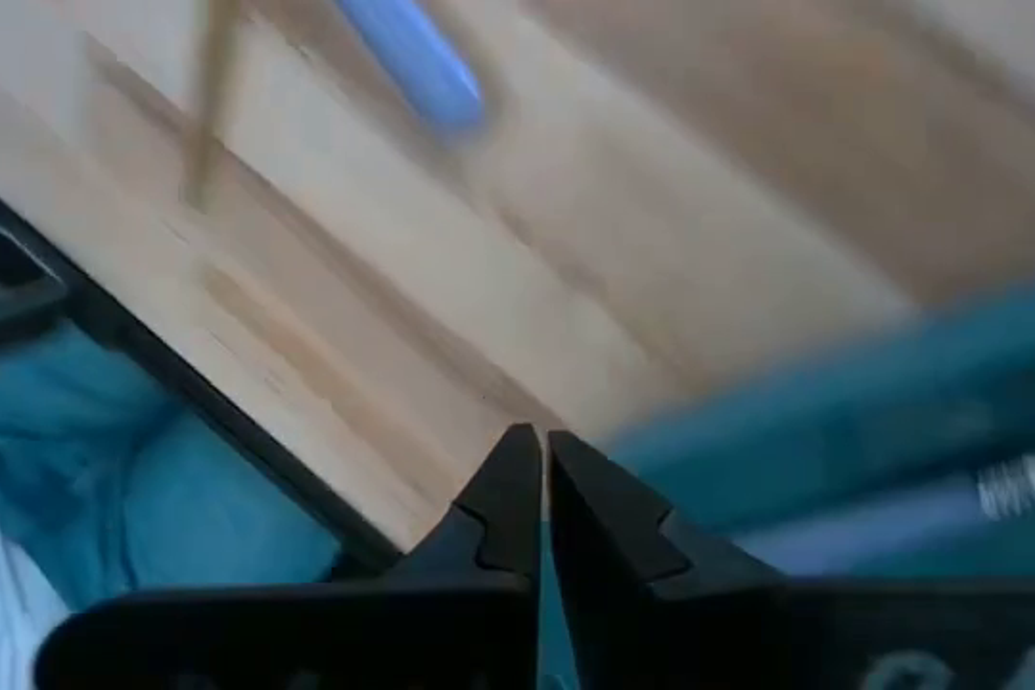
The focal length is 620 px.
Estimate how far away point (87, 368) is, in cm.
47.1
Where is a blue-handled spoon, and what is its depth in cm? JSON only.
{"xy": [1022, 478], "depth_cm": 14.4}
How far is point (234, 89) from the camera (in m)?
0.196
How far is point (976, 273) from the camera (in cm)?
13.5
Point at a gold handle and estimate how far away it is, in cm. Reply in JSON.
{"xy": [217, 94], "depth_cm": 20.0}
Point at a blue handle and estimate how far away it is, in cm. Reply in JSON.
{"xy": [413, 56], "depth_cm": 15.5}
